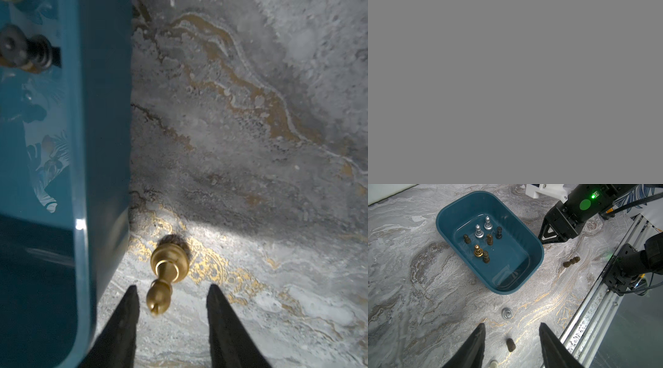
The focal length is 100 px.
Question: Camera-wise, the point at (600, 280) or the tabletop at (415, 295), which is closer? Answer in JSON.
Answer: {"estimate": "tabletop at (415, 295)"}

Question: Guess how far the point at (442, 220) is from the lens. Report lengths in cm. No need to be exact. Answer in JSON.
Answer: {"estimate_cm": 23}

Question: Which is the more distant of the point at (437, 246) and the point at (415, 294)? Answer in JSON.
Answer: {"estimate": "point at (437, 246)"}

Question: Which is closer: the point at (522, 358), the point at (444, 203)? Answer in JSON.
Answer: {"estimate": "point at (522, 358)"}

Question: How far away does the point at (568, 282) sit from the point where this was shot (cm)? No need to be exact. Answer in JSON.
Answer: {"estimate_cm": 31}

